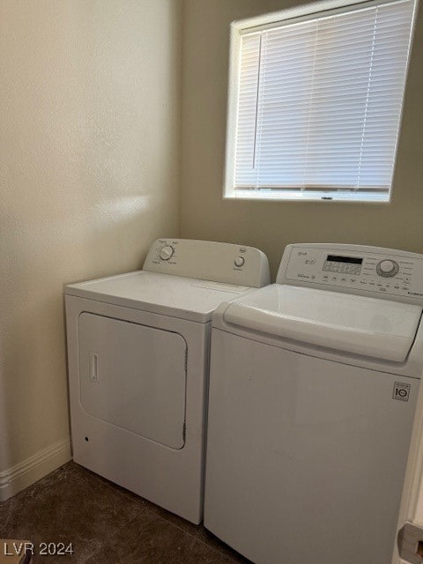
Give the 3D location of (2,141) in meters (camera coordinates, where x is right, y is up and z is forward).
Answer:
(-0.76, 0.51, 1.33)

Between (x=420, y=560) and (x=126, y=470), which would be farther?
(x=126, y=470)

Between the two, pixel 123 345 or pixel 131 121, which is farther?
pixel 131 121

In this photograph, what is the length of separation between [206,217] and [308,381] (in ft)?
4.28

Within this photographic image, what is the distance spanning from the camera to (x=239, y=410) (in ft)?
3.94

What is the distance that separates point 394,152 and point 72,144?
4.60 feet

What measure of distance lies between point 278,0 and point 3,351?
1955 millimetres

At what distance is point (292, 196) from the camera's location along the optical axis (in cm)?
193

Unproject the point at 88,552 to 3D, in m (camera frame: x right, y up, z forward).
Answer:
(-0.44, -0.97, 1.32)

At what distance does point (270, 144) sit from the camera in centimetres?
196

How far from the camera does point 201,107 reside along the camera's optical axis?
2055 mm

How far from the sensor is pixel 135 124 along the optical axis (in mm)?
1854

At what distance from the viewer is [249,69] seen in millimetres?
1947

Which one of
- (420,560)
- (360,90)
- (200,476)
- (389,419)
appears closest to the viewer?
(420,560)

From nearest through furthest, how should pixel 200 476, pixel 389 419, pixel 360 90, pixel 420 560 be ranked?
pixel 420 560 < pixel 389 419 < pixel 200 476 < pixel 360 90

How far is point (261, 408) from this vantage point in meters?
1.15

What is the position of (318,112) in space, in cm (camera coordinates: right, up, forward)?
(52, 82, 179)

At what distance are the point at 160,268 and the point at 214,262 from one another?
315 millimetres

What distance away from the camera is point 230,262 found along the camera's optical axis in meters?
1.79

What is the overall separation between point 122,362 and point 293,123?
1420 mm

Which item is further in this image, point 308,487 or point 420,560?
point 308,487

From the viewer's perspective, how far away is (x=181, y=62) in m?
2.07

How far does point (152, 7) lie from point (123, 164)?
2.62 feet
